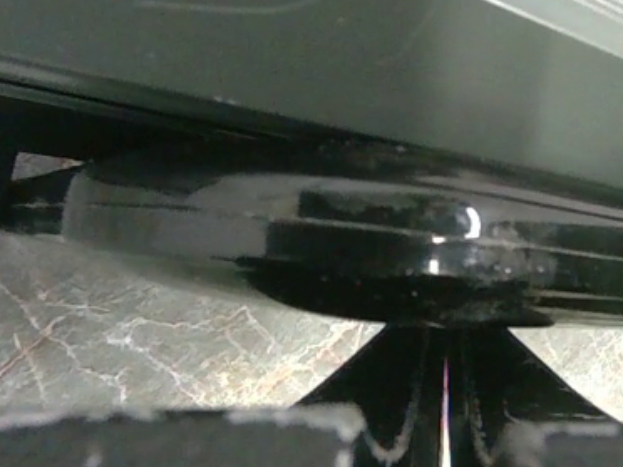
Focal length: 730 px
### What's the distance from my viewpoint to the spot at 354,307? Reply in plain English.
The spot at 354,307 sits 0.065 m from the camera.

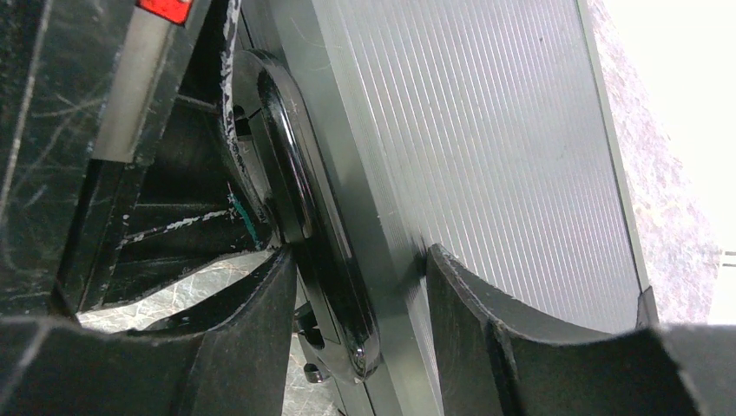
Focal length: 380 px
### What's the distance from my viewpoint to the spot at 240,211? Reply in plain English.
The spot at 240,211 sits 0.140 m from the camera.

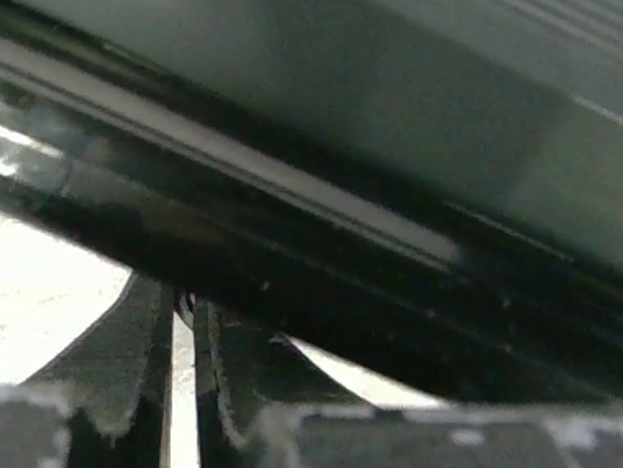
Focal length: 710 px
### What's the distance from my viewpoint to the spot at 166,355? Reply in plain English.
The spot at 166,355 sits 0.092 m from the camera.

